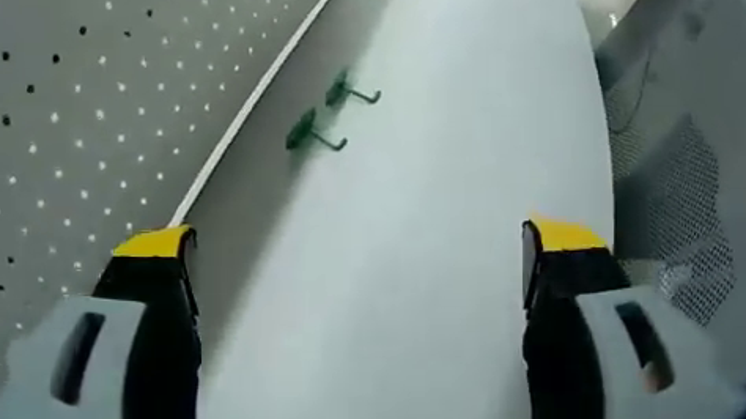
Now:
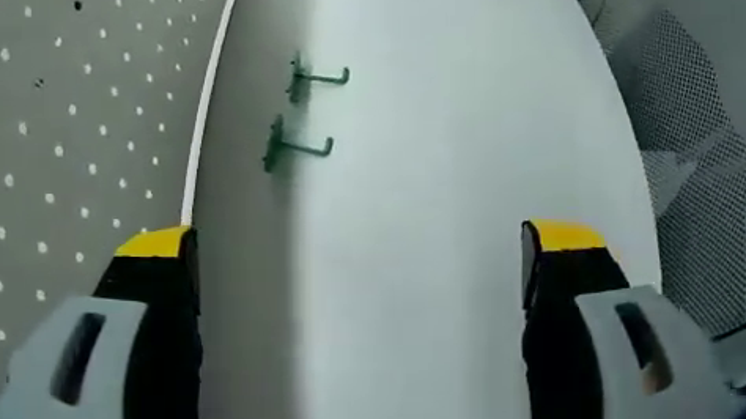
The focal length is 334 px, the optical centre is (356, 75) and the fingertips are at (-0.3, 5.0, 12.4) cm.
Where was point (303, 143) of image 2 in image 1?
[325, 137]
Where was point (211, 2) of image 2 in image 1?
[284, 25]
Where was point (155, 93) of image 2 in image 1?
[210, 80]
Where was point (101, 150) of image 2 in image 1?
[151, 103]
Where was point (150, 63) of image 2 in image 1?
[214, 57]
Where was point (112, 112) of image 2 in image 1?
[171, 79]
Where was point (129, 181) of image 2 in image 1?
[165, 132]
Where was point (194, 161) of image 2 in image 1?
[227, 139]
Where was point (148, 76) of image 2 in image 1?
[210, 65]
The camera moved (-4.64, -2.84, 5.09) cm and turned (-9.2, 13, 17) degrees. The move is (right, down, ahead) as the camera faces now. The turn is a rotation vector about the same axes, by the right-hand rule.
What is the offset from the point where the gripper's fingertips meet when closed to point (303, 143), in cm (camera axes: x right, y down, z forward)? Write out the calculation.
In image 1: (325, 137)
Lens distortion: small
With the camera's turn undone = (325, 137) rotated by (9.2, -13, -17) degrees = (260, 103)
Disparity in x = 260 − 303 = -43 px
Pixels from centre = 260 − 356 = -96 px
Depth = (focal length × move right − pixels from centre × move ahead) ÷ disparity = (334 × (-4.64) − (-96) × 5.09) ÷ (-43) = (-1549.76 − (-488.64)) ÷ (-43) = -1061.12 ÷ (-43) = 24.7 cm
Right of the camera ≈ -4.0 cm
Down from the camera ≈ 5.2 cm
From the fingertips = (right, down, depth) − fingertips = (-4.0, 5.2, 24.7) − (-0.3, 5.0, 12.4) = (-3.7, 0.2, 12.3) cm
If I closed now, would that point be between the fingertips? no
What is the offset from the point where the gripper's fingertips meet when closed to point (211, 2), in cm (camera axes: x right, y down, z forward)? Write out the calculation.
In image 1: (284, 25)
Lens distortion: too large to triangulate
Depth by eye ≈ 29.7 cm
Right of the camera ≈ -14.1 cm
Down from the camera ≈ -7.1 cm
From the fingertips = (right, down, depth) − fingertips = (-14.1, -7.1, 29.7) − (-0.3, 5.0, 12.4) = (-13.8, -12.1, 17.3) cm
If I closed now, would that point be between the fingertips? no
